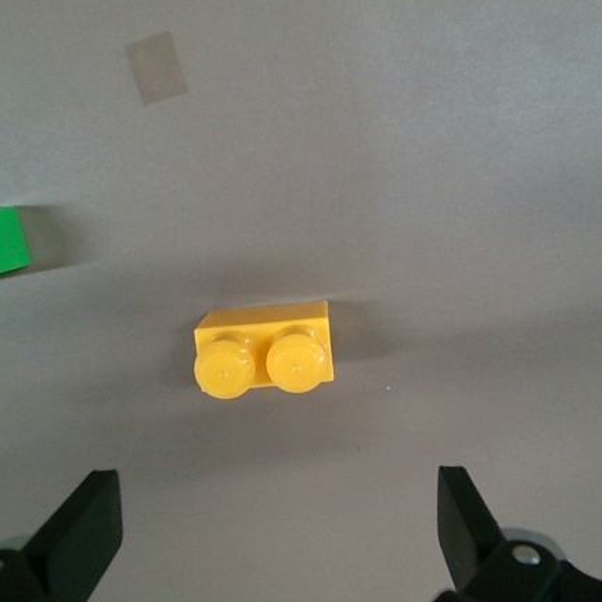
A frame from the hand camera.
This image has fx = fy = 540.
The length of the yellow block located at 251,346 is about 59 millimeters.
